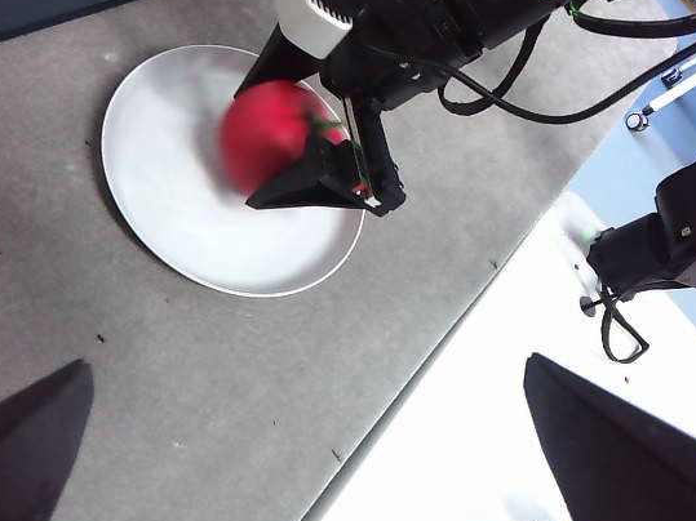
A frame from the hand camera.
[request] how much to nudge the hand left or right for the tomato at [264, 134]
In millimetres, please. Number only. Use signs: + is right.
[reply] -28
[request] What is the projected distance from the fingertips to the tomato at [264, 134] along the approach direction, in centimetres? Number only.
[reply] 23.8
